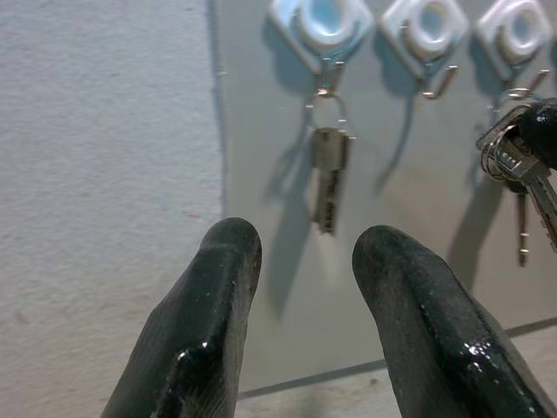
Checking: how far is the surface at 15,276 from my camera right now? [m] 0.161 meters
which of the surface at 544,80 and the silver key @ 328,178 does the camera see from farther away the surface at 544,80
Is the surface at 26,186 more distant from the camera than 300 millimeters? no
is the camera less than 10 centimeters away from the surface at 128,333 no
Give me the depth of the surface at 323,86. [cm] 18.0 centimeters
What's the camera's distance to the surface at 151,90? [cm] 16.1 centimeters
